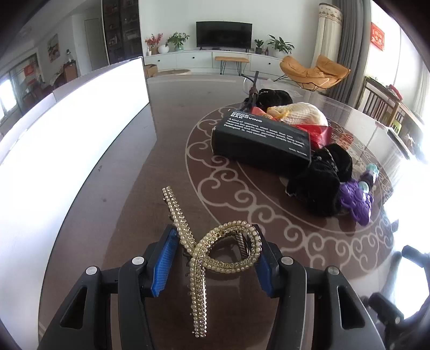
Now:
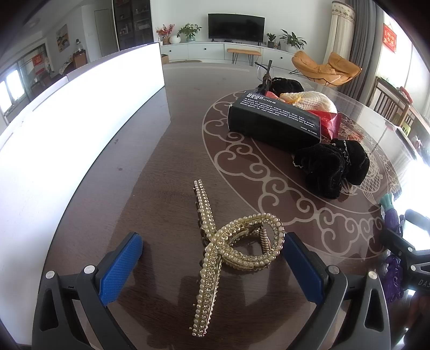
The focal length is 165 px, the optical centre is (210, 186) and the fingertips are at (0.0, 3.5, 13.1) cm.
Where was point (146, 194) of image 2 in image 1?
[130, 229]
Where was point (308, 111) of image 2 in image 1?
[297, 126]
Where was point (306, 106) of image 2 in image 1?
[295, 120]
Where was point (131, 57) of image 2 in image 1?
[117, 73]
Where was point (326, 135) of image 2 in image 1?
[315, 149]
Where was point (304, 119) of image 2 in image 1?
[293, 138]
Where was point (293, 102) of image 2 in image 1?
[280, 117]
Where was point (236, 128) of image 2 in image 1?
[220, 151]
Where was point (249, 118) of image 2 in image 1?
[234, 140]
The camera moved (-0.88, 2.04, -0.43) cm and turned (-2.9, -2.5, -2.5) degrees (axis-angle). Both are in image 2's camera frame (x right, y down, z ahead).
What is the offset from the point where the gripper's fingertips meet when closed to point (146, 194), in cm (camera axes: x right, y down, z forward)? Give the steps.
Same point in image 1: (130, 229)
Lens distortion: too large to triangulate
Depth by eye ≈ 13.8 cm
Right of the camera ≈ -5.7 cm
Down from the camera ≈ 0.7 cm
From the fingertips = (right, down, depth) − fingertips = (-5.7, 0.7, 13.8) − (0.0, 3.5, 13.1) = (-5.7, -2.8, 0.7) cm
Between the fingers? no
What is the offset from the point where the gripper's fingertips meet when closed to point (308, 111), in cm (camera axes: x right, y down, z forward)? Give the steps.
Same point in image 1: (297, 126)
Lens distortion: too large to triangulate
Depth by eye ≈ 18.6 cm
Right of the camera ≈ 13.8 cm
Down from the camera ≈ -10.6 cm
From the fingertips = (right, down, depth) − fingertips = (13.8, -10.6, 18.6) − (0.0, 3.5, 13.1) = (13.8, -14.1, 5.5) cm
Between the fingers? no
